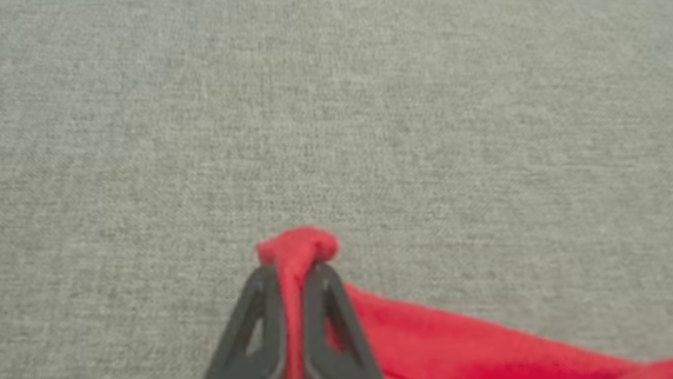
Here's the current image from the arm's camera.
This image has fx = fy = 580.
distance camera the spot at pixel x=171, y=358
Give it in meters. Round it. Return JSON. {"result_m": 0.11}
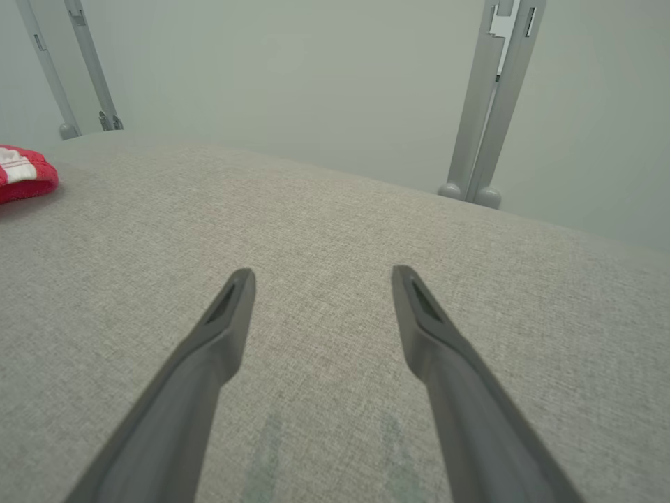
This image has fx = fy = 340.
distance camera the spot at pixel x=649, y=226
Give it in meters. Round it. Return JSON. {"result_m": 0.53}
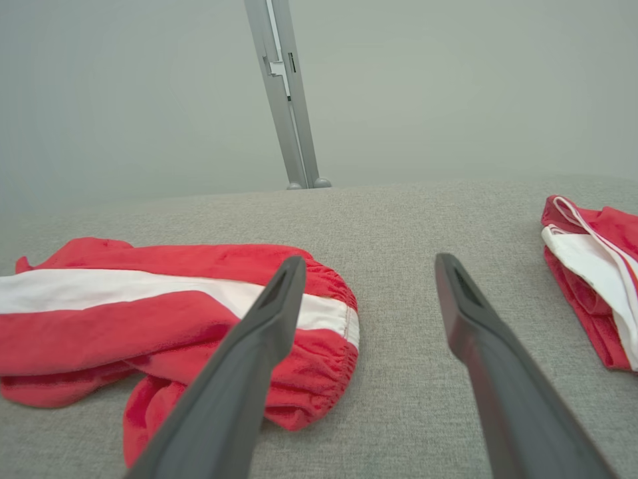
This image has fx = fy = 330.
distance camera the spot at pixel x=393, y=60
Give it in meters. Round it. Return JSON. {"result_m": 0.61}
